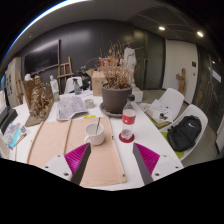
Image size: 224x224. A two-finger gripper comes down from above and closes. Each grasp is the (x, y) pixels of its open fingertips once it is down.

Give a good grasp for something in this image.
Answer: [[126, 99], [133, 104]]

